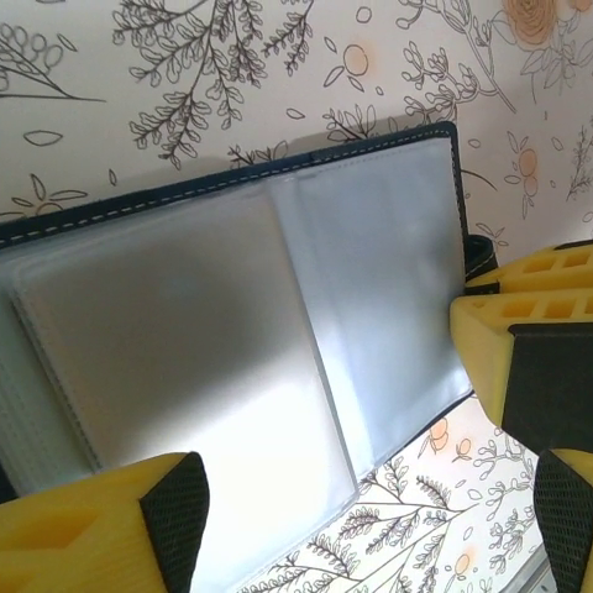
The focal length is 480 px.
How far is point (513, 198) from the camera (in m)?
0.198
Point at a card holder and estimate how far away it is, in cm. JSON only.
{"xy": [248, 318], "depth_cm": 11.9}
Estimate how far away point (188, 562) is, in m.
0.086
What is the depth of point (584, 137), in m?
0.228
